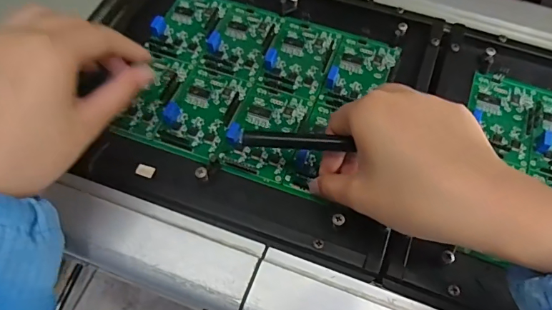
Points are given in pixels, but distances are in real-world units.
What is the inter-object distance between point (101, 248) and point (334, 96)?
0.199 meters

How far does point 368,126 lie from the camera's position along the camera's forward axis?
0.215 metres

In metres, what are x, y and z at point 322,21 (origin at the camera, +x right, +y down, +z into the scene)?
(0.041, -0.116, 0.364)

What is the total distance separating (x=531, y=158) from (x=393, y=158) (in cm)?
16.2

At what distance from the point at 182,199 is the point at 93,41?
112 mm

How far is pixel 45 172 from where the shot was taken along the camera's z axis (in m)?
0.217

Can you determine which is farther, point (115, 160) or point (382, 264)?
point (115, 160)

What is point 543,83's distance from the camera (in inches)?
13.20

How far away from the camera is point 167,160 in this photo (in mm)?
302

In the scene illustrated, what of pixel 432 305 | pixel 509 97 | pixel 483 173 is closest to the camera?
pixel 483 173

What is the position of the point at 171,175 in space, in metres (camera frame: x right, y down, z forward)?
(-0.073, 0.015, 0.296)

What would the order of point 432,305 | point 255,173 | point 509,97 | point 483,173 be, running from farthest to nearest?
point 509,97 → point 255,173 → point 432,305 → point 483,173

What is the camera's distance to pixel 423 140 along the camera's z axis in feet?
0.660

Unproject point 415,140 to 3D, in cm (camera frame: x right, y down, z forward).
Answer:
(6.9, -0.7, 20.2)

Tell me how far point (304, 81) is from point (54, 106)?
182 millimetres

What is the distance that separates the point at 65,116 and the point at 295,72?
0.582 feet

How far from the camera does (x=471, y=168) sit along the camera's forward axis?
19.1cm

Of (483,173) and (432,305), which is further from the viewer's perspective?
(432,305)

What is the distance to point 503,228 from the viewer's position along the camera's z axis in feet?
0.589

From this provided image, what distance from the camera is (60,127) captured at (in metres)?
0.223

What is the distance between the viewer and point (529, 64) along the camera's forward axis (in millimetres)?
340

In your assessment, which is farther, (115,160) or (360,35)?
(360,35)

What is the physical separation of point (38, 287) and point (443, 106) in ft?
0.749
